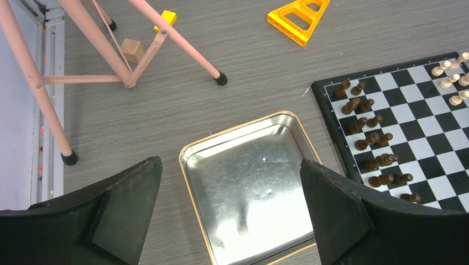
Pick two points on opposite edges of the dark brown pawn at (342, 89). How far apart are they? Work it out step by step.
Real span ≈ 3.1 cm
Edge pixels: (337, 97), (349, 82)
Span in the image = √((349 − 337)² + (97 − 82)²) = 19 px
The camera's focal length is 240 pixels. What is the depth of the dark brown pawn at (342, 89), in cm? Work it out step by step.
Depth = focal length × real span / span in the image = 240 × 3.1 / 19 = 39.2 cm
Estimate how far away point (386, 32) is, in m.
0.477
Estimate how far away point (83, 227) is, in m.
0.073
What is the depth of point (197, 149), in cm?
38.9
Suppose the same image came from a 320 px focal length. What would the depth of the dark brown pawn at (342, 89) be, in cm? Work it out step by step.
Depth = focal length × real span / span in the image = 320 × 3.1 / 19 = 52.2 cm
